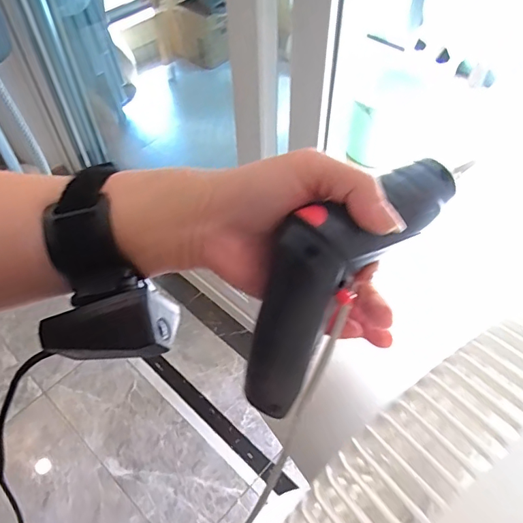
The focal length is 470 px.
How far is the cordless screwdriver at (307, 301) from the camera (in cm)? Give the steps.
Edge pixels: (435, 159), (248, 401)
Real span across the line of sight ≈ 16.9 cm
Span in pixels = √((435 − 248)² + (401 − 159)²) = 306 px
Depth = focal length × real span ÷ span in pixels = 470 × 16.9 ÷ 306 = 26.0 cm
